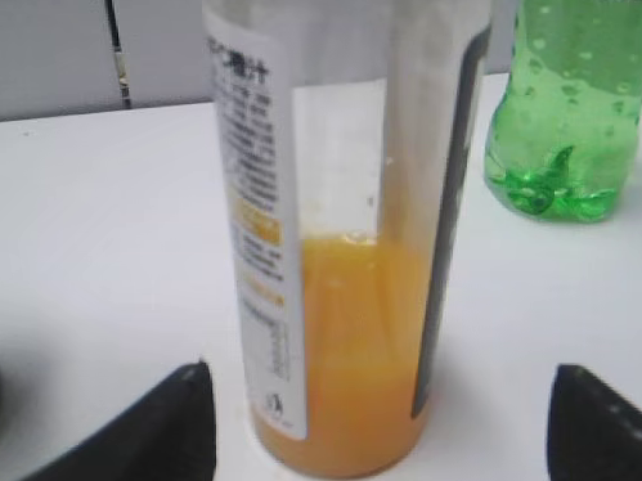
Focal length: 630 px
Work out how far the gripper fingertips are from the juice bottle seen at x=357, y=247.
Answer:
The juice bottle seen at x=357, y=247 lies roughly 0.032 m from the fingertips.
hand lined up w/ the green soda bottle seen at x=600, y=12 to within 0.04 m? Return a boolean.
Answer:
false
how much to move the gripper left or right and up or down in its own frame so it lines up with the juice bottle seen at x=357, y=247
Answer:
To line the gripper up with the juice bottle seen at x=357, y=247 in its own frame, it should move 0.005 m left and 0.029 m up.
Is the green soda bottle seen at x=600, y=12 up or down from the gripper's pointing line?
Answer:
In the tool frame, the vertical direction toward the green soda bottle seen at x=600, y=12 is up.
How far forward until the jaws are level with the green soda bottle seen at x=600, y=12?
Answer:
The approach depth from the fingertips to the green soda bottle seen at x=600, y=12 is about 0.125 m.
